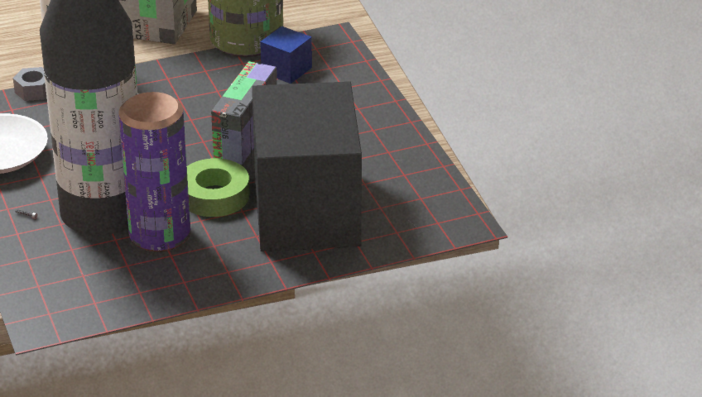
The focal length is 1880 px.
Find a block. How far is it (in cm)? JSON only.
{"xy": [287, 53], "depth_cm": 180.0}
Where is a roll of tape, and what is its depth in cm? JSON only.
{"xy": [218, 197], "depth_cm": 163.7}
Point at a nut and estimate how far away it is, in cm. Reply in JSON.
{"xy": [30, 83], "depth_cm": 178.7}
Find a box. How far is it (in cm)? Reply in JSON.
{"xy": [239, 115], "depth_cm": 165.1}
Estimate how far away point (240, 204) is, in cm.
165.3
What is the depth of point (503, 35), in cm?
315.0
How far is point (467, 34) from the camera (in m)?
3.151
